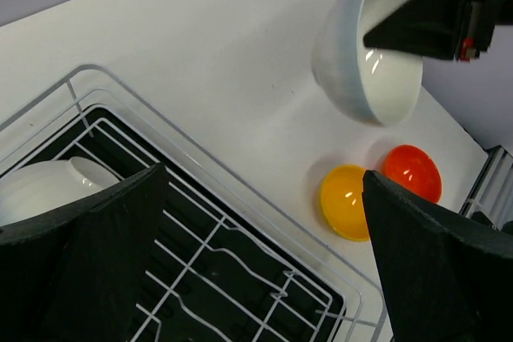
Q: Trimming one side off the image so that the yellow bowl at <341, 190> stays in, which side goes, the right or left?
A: left
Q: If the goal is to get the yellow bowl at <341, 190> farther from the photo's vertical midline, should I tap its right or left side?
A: left
